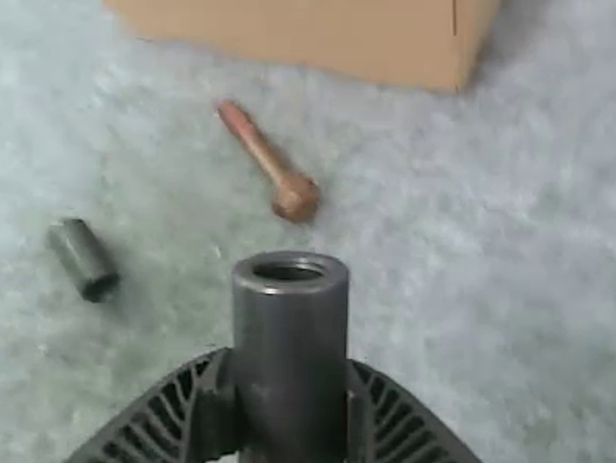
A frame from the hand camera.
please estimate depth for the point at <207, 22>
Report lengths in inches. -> It's roughly 13.1 in from the lens.
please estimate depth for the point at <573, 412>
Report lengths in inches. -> It's roughly 9.3 in from the lens.
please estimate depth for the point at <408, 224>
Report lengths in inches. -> It's roughly 11.2 in from the lens.
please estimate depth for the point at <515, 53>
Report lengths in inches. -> It's roughly 12.4 in from the lens.
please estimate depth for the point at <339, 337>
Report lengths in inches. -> It's roughly 4.7 in from the lens.
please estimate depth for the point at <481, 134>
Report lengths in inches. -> It's roughly 11.7 in from the lens.
